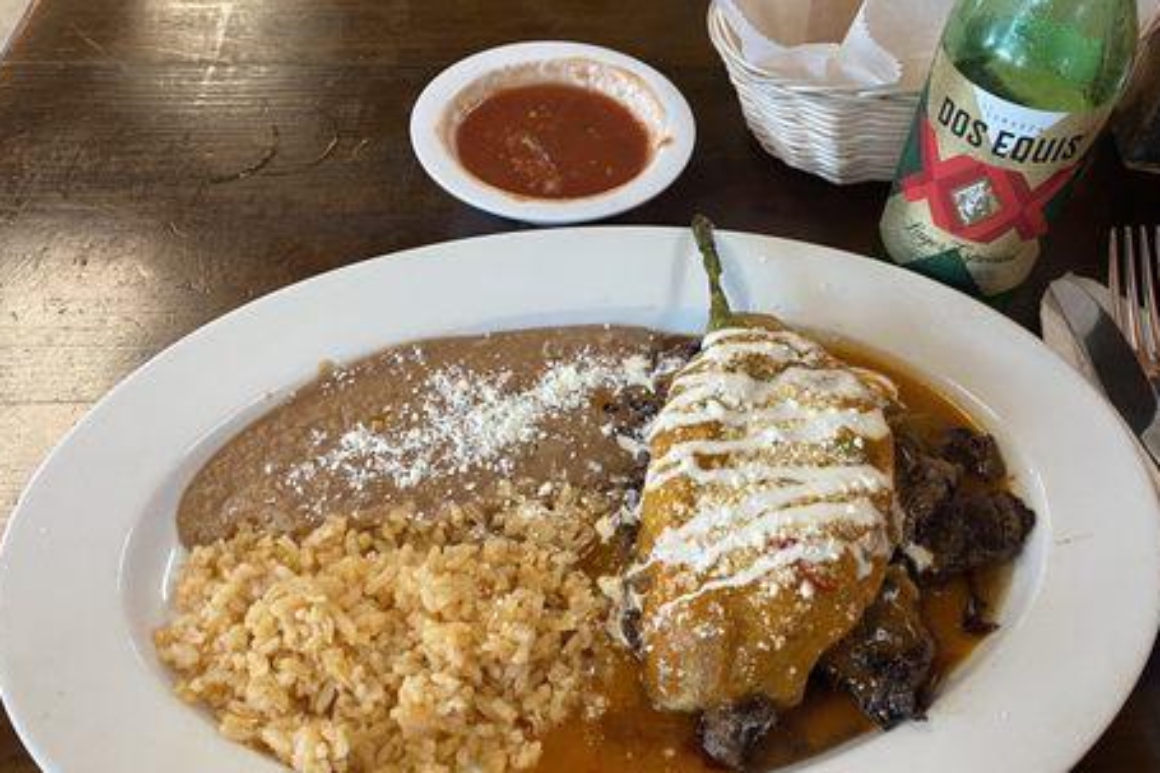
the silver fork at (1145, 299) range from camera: 61.4 centimetres
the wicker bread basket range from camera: 61.4 centimetres
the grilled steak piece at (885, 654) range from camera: 52.1 centimetres
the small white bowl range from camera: 67.2 centimetres
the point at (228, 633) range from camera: 51.9 centimetres
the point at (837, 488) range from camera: 52.8 centimetres
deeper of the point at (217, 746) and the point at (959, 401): the point at (959, 401)
